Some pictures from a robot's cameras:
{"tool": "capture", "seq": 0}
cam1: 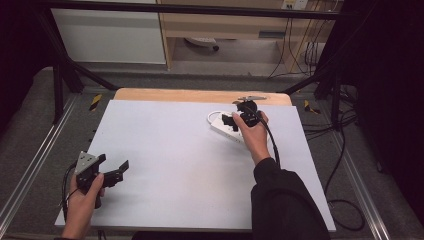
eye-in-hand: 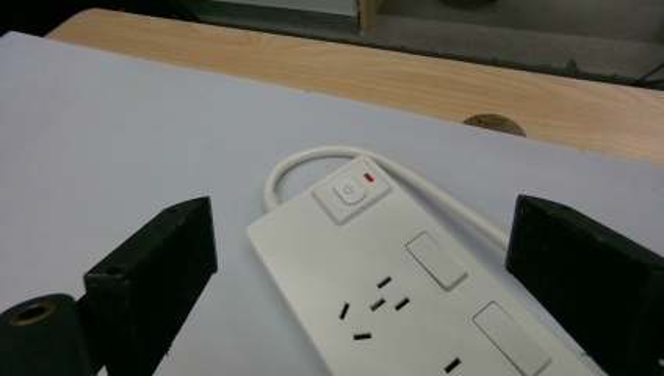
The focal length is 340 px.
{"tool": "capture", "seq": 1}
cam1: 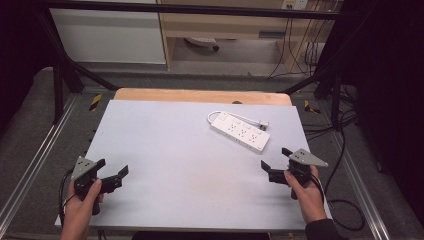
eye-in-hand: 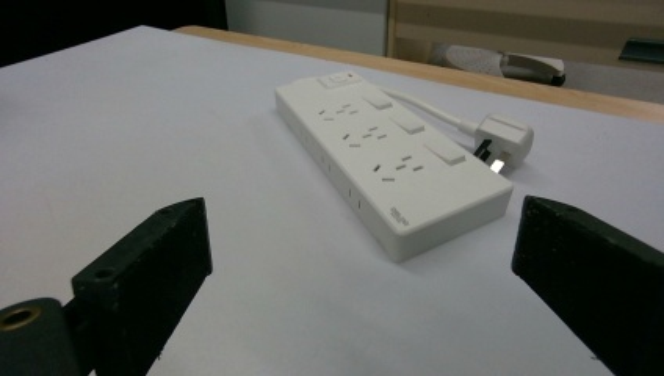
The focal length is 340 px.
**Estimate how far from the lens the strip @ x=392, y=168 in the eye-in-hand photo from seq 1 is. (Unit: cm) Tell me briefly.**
Close to 22.5 centimeters.

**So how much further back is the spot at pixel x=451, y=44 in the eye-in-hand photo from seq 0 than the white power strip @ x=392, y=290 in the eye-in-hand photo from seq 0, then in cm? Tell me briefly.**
Just about 116.7 centimeters.

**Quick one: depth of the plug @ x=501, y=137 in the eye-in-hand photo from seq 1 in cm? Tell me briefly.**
Estimated at 24.1 centimeters.

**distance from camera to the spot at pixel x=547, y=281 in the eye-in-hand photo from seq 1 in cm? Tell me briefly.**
Maybe 8.5 centimeters.

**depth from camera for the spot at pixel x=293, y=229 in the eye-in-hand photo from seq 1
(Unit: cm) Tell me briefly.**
Roughly 21.9 centimeters.

